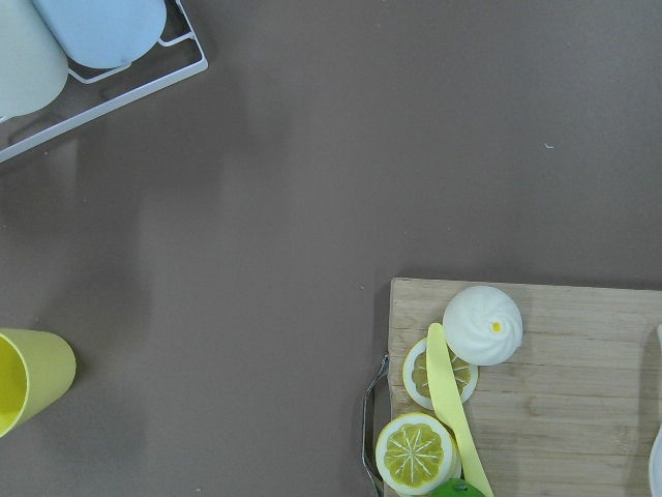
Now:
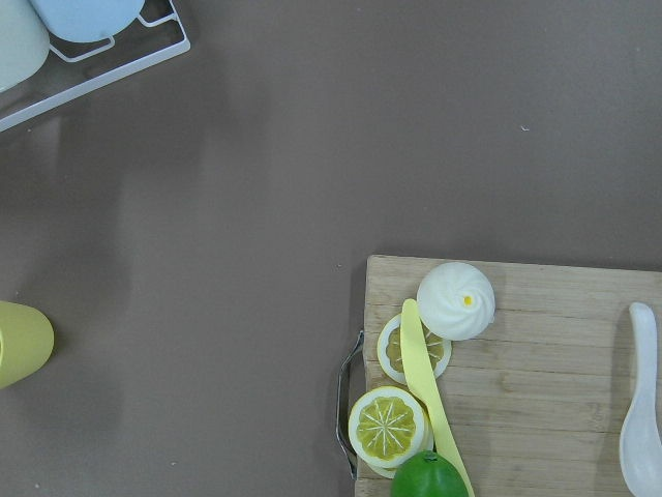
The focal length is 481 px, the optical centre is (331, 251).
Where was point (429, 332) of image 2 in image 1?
[456, 357]
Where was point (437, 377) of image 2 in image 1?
[463, 402]
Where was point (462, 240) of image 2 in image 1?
[487, 261]
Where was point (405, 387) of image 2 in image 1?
[432, 413]
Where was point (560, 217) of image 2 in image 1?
[585, 237]
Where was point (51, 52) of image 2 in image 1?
[69, 76]
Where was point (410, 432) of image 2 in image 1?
[437, 458]
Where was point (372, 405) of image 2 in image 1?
[400, 432]
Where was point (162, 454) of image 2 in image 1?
[187, 480]
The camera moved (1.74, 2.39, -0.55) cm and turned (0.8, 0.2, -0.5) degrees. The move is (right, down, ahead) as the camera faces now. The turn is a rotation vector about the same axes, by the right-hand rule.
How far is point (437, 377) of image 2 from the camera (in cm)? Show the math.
Same point in image 1: (463, 402)
Lens distortion: small
With the camera's turn undone = (463, 402) rotated by (-0.8, -0.2, 0.5) degrees = (460, 410)
Disparity in y = 410 − 377 = 33 px
Pixels from centre = 410 − 251 = 159 px
Depth = (focal length × move down − pixels from centre × move ahead) / disparity = (481 × 2.39 − 159 × (-0.55)) / 33 = (1149.59 − (-87.45)) / 33 = 1237.04 / 33 = 37.5 cm
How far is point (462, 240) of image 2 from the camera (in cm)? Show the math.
Same point in image 1: (487, 261)
Lens distortion: small
With the camera's turn undone = (487, 261) rotated by (-0.8, -0.2, 0.5) degrees = (485, 269)
Disparity in y = 269 − 240 = 29 px
Pixels from centre = 269 − 251 = 18 px
Depth = (focal length × move down − pixels from centre × move ahead) / disparity = (481 × 2.39 − 18 × (-0.55)) / 29 = (1149.59 − (-9.9)) / 29 = 1159.49 / 29 = 40.0 cm
